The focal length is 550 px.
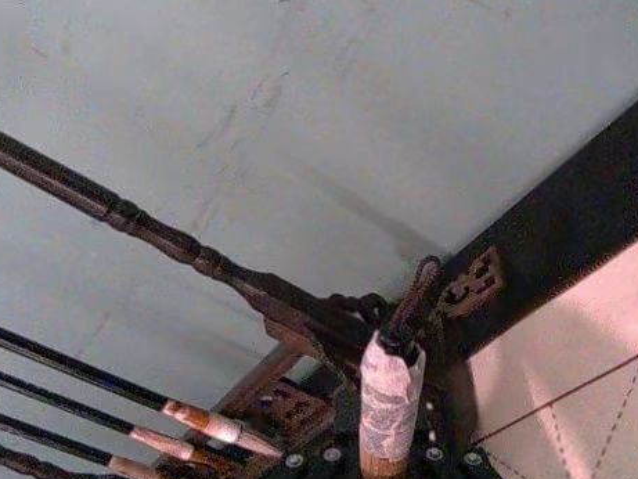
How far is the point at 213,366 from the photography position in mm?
519

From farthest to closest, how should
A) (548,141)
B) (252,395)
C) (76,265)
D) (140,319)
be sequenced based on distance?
(140,319), (76,265), (548,141), (252,395)

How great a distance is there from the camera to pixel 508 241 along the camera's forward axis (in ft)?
1.119

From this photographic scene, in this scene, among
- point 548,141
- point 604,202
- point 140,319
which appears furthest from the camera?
point 140,319

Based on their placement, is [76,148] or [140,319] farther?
[140,319]

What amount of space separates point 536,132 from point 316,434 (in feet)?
0.736

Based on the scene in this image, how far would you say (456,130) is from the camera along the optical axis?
13.03 inches

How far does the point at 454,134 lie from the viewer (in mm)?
332

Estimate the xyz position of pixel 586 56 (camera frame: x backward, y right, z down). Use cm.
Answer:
(-29.2, 14.9, -10.2)

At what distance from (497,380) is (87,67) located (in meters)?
0.293

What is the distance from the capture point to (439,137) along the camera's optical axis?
33.5 cm

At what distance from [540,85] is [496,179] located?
0.225 ft

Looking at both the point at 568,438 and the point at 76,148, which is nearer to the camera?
the point at 568,438

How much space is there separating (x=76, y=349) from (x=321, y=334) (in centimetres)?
34.5

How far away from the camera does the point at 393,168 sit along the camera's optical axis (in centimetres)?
35.3

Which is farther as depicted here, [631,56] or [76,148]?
[76,148]

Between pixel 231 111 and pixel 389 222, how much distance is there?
0.432ft

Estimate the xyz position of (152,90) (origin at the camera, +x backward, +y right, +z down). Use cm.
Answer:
(-33.1, -9.9, -8.9)

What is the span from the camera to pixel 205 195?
382 mm

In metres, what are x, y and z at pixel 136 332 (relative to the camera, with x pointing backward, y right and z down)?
(-0.494, -0.161, 0.083)

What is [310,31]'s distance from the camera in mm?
298

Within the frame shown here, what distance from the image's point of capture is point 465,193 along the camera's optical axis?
14.23 inches

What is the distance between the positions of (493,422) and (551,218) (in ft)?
0.408
